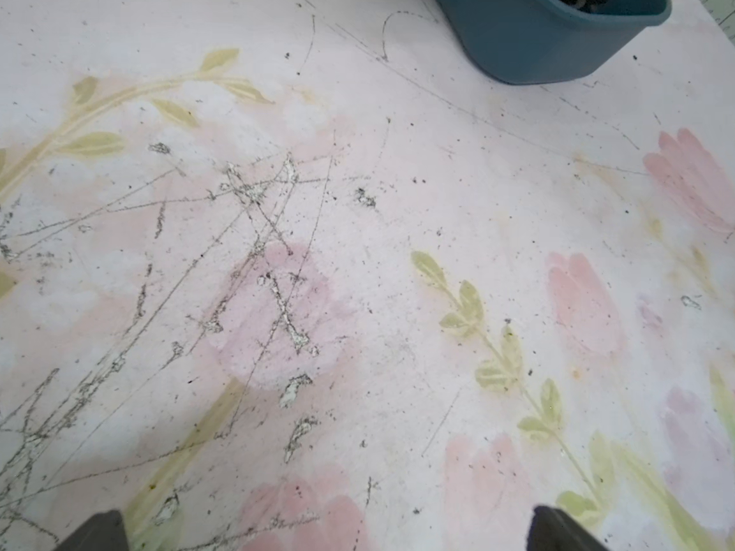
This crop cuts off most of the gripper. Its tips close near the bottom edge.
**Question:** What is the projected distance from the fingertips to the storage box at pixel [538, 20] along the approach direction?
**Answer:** ~25.1 cm

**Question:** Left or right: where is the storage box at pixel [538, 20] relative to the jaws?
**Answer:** right

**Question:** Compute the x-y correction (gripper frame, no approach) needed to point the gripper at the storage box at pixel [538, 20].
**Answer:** right: 13.3 cm, then up: 10.9 cm

